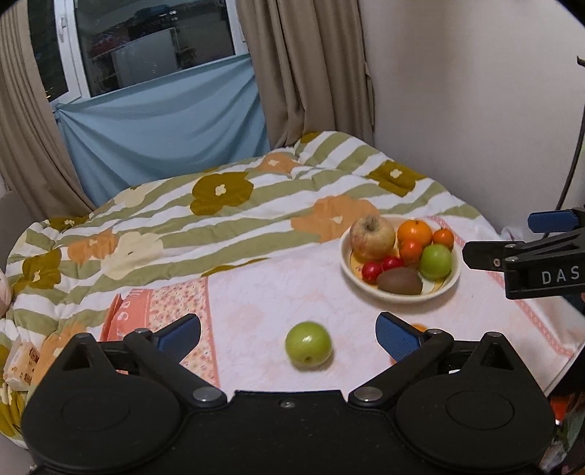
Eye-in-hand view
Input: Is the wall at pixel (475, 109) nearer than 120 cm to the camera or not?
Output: Yes.
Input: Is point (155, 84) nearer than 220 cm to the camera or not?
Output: Yes.
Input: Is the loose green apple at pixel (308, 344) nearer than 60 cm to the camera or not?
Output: Yes.
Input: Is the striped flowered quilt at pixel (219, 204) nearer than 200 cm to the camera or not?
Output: Yes.
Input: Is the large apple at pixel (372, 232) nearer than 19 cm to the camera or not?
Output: No.
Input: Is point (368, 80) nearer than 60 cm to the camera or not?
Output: No.
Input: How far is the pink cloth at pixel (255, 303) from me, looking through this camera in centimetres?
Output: 39.9
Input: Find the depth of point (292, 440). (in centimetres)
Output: 4.7
